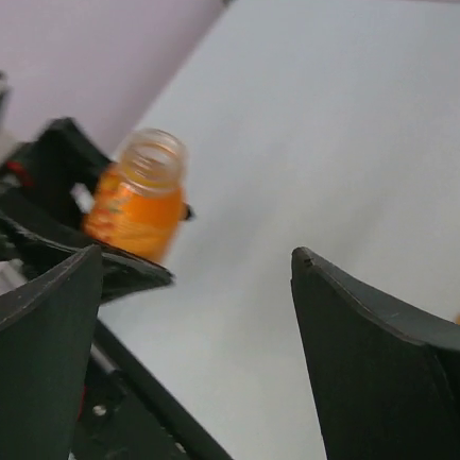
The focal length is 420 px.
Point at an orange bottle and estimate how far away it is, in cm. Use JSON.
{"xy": [136, 215], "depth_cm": 25.8}
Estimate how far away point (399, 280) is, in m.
0.474
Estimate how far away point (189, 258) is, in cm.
62.8
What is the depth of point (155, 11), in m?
0.837
